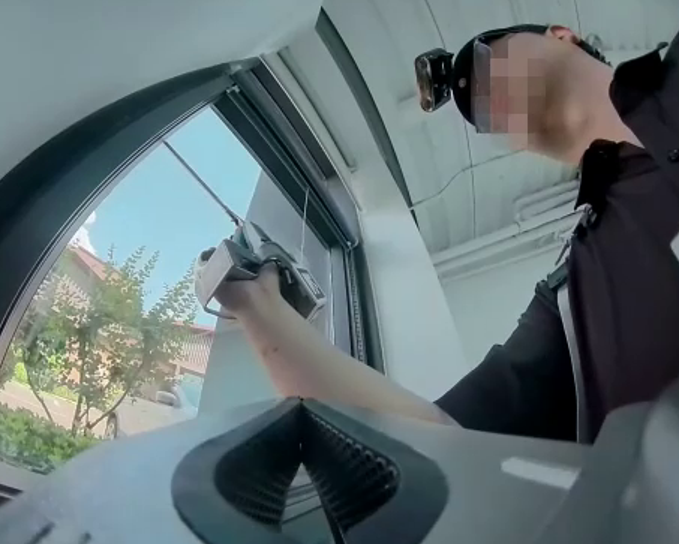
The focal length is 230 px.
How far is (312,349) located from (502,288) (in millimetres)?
2546

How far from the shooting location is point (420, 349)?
61.4cm

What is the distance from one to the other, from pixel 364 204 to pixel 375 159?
0.389 meters

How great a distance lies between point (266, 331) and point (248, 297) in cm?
4.4

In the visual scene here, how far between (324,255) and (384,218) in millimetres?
314

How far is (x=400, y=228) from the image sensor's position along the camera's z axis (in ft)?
2.947

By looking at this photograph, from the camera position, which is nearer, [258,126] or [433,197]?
[258,126]

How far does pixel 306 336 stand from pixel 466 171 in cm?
207.0

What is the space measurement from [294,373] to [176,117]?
1.134 ft

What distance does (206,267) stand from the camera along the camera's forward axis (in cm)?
22.5

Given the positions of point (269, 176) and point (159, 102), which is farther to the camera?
point (269, 176)

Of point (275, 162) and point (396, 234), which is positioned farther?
point (396, 234)

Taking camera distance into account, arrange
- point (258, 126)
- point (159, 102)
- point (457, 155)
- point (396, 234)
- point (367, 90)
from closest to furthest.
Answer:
1. point (159, 102)
2. point (258, 126)
3. point (396, 234)
4. point (367, 90)
5. point (457, 155)

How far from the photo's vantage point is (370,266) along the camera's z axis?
857 mm

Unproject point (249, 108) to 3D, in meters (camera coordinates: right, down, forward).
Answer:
(-0.202, -0.404, 0.462)

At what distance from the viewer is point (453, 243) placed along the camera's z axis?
7.750 ft

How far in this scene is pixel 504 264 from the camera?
220.8cm

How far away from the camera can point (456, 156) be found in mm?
1633

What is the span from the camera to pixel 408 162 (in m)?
1.465

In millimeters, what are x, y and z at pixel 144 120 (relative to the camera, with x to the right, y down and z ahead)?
(-204, -175, 169)

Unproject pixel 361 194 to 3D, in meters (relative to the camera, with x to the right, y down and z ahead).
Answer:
(0.118, -0.392, 1.133)

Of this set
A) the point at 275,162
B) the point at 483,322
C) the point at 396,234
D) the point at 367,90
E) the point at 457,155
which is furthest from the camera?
the point at 483,322

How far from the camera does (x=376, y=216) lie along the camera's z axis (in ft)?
3.264
